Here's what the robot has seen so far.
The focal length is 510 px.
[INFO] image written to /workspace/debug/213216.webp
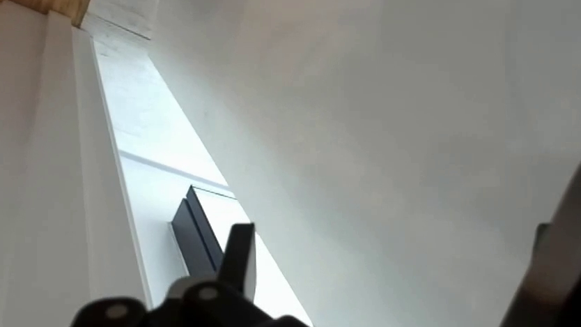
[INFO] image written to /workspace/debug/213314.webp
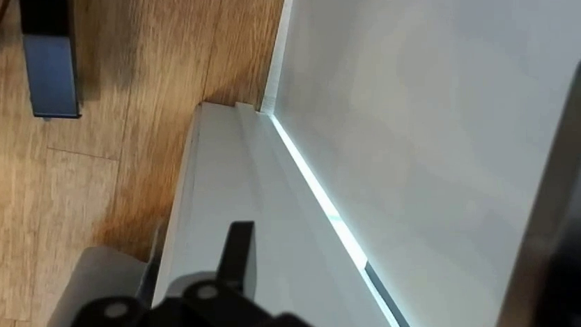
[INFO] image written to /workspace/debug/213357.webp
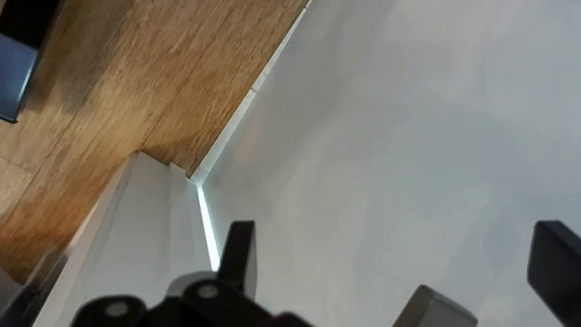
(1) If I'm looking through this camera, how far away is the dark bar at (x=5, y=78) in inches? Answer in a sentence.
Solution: Along the camera's viewing axis, the dark bar at (x=5, y=78) is 36.5 inches out.
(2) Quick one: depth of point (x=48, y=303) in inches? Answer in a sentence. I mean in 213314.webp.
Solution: The distance from the camera to point (x=48, y=303) comes out to 47.4 inches.
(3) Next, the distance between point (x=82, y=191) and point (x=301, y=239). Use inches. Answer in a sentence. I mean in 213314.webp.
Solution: Taking depth into account, point (x=82, y=191) and point (x=301, y=239) are 32.5 inches apart.
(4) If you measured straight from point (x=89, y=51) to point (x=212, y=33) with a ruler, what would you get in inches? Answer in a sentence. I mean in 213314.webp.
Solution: In the real scene, point (x=89, y=51) and point (x=212, y=33) are separated by 9.6 inches, point to point.
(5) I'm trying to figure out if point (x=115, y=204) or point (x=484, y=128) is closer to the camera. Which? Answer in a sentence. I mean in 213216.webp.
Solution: In the depth comparison of point (x=115, y=204) and point (x=484, y=128), the closer one is point (x=484, y=128).
